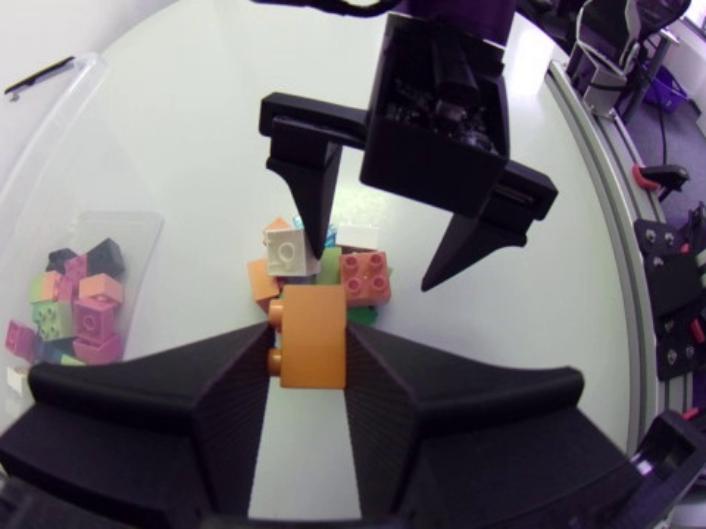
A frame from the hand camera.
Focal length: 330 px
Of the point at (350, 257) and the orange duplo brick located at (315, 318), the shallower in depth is the orange duplo brick located at (315, 318).
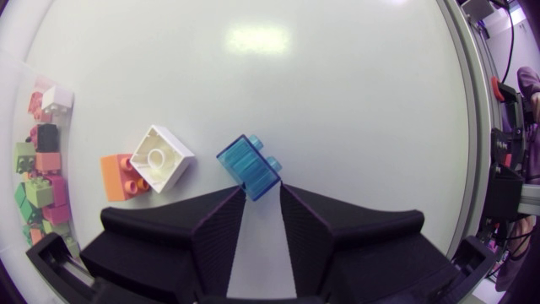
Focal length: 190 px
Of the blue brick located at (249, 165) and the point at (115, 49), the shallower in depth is the blue brick located at (249, 165).
